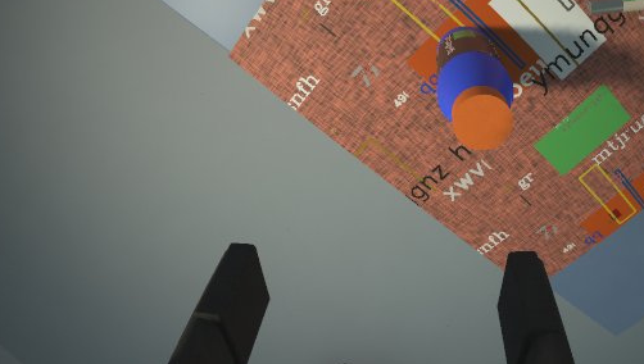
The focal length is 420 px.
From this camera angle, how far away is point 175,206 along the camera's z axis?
4.423ft

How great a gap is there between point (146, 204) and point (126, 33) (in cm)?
58.3

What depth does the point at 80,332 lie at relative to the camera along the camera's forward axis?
2159 millimetres

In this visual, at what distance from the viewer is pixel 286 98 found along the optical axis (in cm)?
35.7

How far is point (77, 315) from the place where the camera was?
2.038 metres

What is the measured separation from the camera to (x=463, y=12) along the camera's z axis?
28.2 centimetres

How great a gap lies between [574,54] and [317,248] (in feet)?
3.552

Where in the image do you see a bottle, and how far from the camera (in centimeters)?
(474,89), 19.2 centimeters

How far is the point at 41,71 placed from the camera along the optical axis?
1198 millimetres

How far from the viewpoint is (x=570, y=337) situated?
1.288 m

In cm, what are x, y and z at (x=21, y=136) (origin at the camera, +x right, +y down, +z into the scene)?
(-122.4, -16.7, 139.3)

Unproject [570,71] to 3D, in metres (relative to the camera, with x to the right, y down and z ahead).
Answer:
(0.194, -0.089, 0.282)

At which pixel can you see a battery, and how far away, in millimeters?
[616, 4], 231 millimeters

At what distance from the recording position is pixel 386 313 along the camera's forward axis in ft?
4.561
